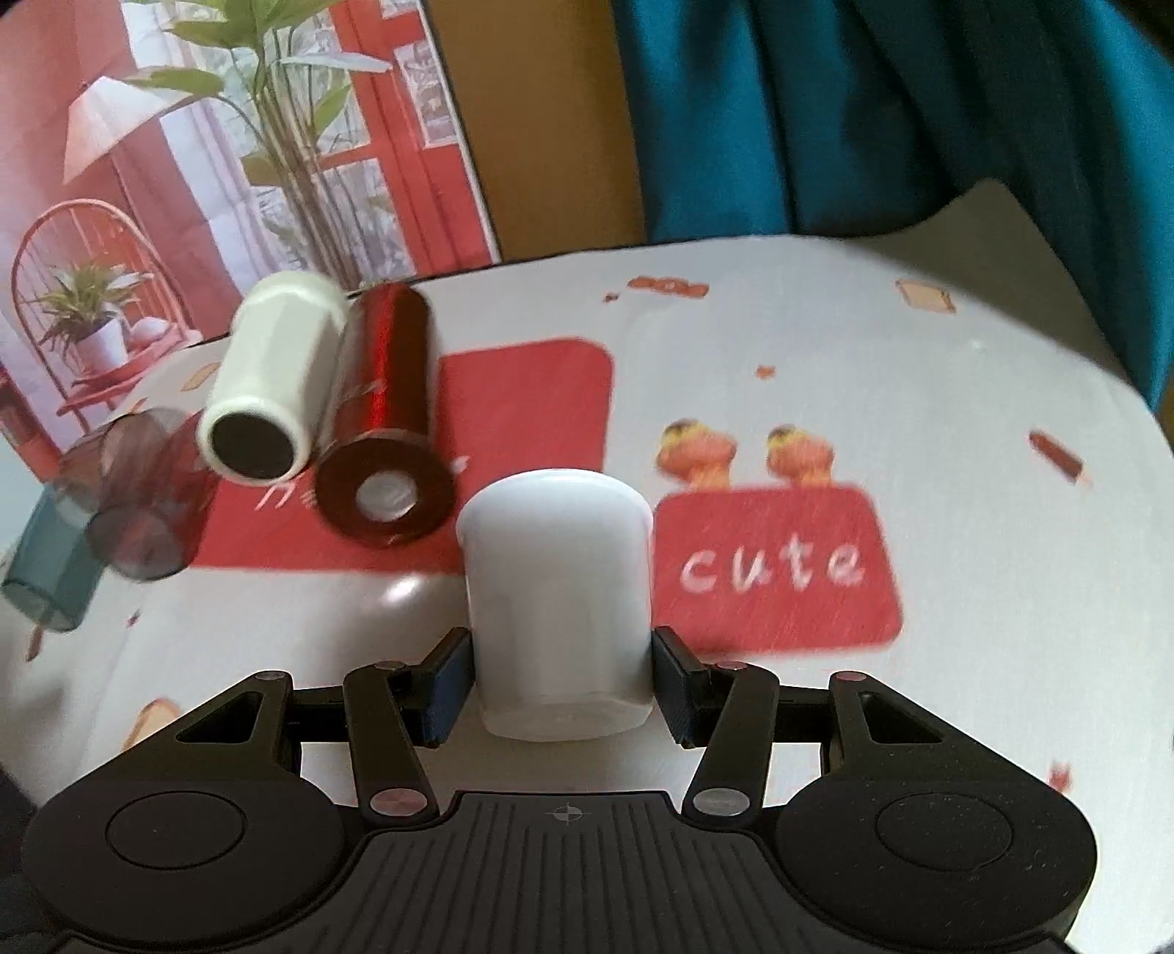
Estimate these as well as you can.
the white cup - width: 5 cm
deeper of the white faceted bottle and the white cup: the white faceted bottle
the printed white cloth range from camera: 25 cm
